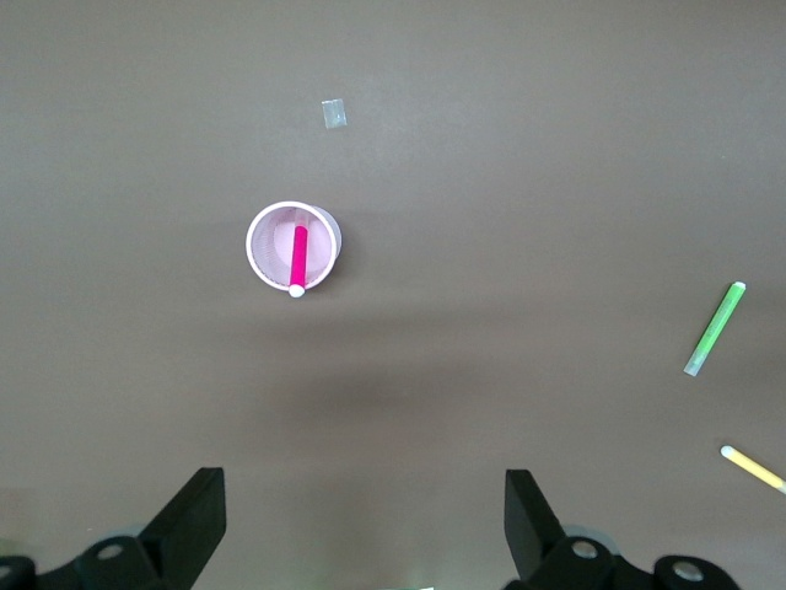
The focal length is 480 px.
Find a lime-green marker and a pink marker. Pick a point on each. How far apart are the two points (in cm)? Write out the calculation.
Lime-green marker: at (735, 291), depth: about 58.8 cm
Pink marker: at (299, 236), depth: about 52.6 cm
Difference across the image: about 53.3 cm
Depth difference = 58.8 - 52.6 = 6.2 cm
Distance = sqrt(difference across the image^2 + depth difference^2) = sqrt(53.3^2 + 6.2^2) = 53.7 cm
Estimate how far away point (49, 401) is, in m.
0.608
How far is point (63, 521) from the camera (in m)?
0.643
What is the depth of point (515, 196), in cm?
56.9
